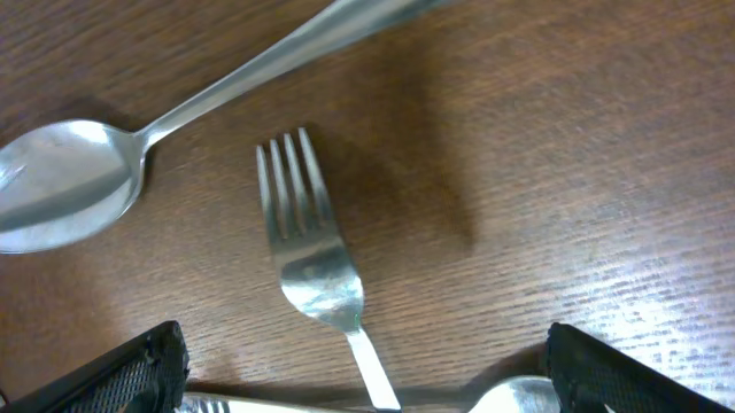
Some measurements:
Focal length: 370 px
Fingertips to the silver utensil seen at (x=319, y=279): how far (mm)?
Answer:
30 mm
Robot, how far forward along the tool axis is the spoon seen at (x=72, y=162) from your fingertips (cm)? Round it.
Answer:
5 cm
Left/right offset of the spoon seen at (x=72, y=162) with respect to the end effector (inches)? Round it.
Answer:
4 in left
